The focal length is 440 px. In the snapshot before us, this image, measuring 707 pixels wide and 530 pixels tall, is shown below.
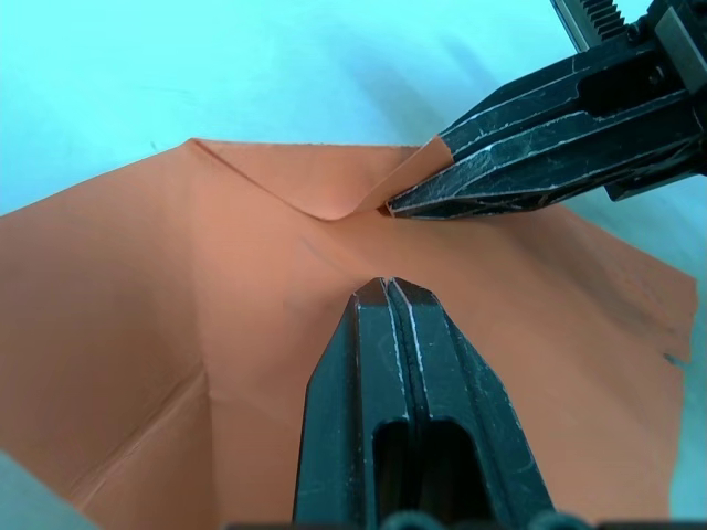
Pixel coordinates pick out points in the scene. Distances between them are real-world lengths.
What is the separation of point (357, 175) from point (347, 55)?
5.9 cm

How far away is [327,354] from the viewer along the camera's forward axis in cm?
6.9

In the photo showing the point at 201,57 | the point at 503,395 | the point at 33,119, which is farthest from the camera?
the point at 201,57

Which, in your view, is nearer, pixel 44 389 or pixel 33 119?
pixel 44 389

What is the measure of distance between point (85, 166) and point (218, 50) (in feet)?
0.197

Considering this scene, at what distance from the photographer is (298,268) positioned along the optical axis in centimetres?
10.0

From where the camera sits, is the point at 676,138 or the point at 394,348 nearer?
the point at 394,348

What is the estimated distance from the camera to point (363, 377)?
62 mm

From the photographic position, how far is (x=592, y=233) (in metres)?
0.147

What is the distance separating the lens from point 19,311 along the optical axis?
7.3 centimetres

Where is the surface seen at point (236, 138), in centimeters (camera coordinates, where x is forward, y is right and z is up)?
(11.2, -3.0, 3.2)

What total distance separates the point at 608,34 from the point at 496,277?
3.23 inches

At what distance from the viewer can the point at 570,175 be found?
0.329ft

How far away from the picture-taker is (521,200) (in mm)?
107

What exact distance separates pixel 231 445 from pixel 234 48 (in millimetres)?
115

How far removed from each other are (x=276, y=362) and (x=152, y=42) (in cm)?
9.9

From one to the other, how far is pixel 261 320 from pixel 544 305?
0.083 m

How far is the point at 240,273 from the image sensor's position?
0.092m

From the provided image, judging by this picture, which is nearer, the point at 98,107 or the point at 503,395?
the point at 503,395

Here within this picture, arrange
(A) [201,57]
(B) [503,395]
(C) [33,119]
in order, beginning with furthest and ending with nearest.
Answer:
(A) [201,57]
(C) [33,119]
(B) [503,395]

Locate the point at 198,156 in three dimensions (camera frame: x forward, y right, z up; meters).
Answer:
(0.106, -0.038, 0.026)

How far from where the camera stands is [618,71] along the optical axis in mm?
105

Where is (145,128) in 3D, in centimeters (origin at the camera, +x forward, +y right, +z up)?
(10.4, -5.0, 3.3)
